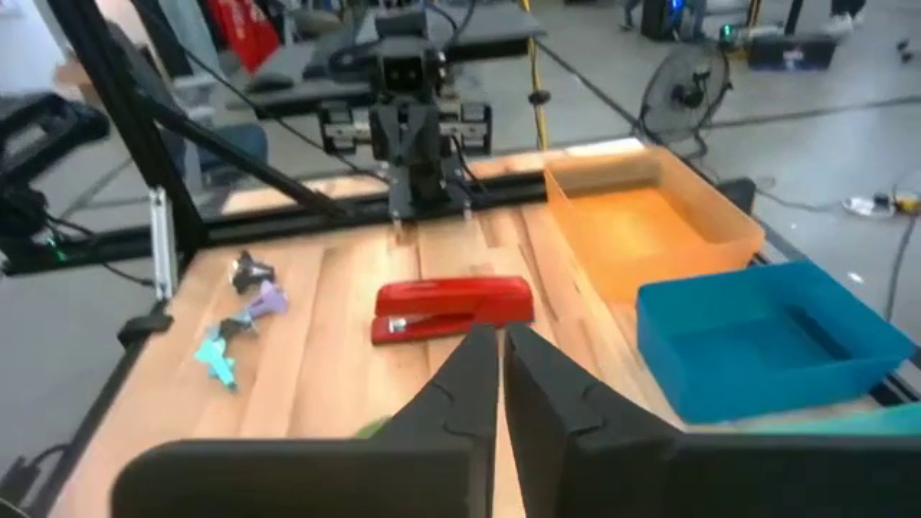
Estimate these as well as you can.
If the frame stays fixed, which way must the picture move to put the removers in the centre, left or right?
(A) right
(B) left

(A) right

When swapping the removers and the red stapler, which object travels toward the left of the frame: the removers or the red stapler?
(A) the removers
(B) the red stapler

(B) the red stapler

